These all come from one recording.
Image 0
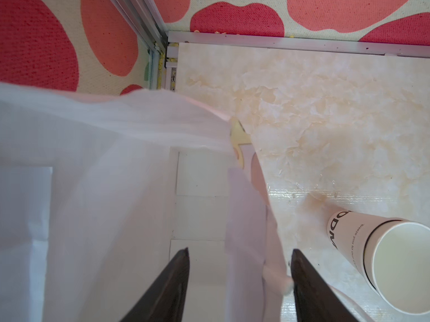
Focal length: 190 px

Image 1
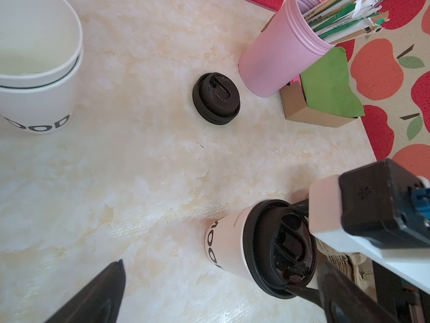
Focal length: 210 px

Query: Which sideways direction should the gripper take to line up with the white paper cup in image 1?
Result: Left
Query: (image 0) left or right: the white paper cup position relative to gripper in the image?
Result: Right
